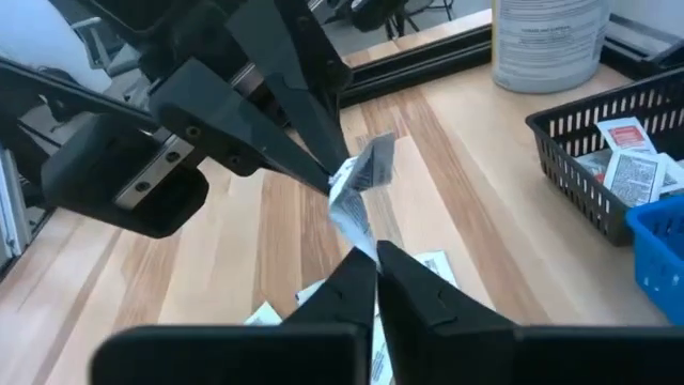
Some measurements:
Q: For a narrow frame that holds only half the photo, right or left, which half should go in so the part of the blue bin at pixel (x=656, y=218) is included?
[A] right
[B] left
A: [A]
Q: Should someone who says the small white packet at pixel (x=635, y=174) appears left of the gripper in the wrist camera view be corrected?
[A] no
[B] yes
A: [B]
